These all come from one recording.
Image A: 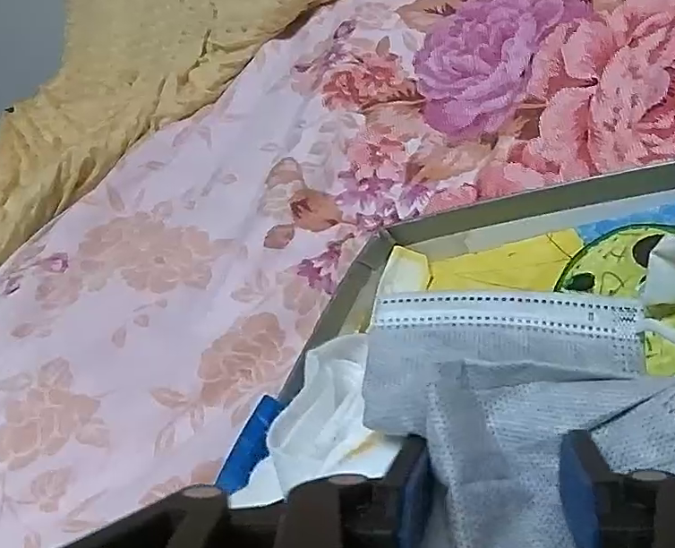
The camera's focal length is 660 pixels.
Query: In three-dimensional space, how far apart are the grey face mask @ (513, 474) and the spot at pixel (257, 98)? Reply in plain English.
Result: Approximately 17.7in.
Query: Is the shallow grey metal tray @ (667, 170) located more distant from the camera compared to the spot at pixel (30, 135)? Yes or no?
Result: No.
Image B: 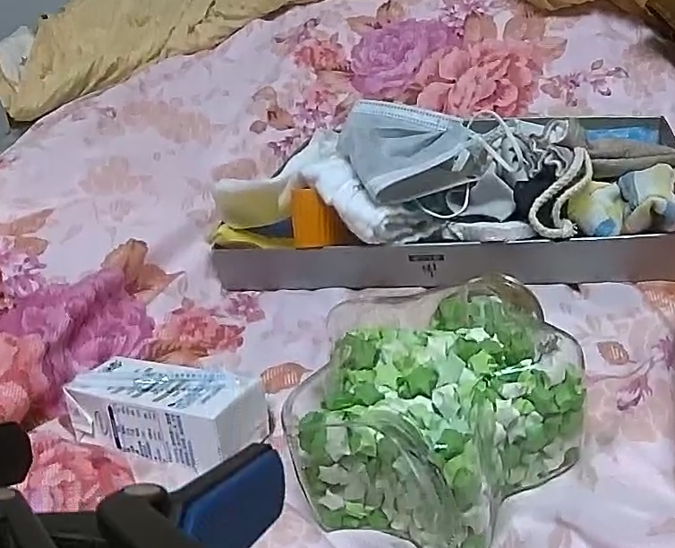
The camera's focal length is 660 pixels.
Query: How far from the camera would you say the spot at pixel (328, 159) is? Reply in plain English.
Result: Approximately 18.0in.
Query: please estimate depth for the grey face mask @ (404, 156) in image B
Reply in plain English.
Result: About 17.2in from the camera.
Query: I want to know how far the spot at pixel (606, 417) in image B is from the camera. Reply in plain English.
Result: About 12.0in from the camera.
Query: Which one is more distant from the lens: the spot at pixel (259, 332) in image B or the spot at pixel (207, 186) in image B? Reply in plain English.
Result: Farther: the spot at pixel (207, 186) in image B
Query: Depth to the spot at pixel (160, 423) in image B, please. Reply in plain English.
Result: That's 12.9in.
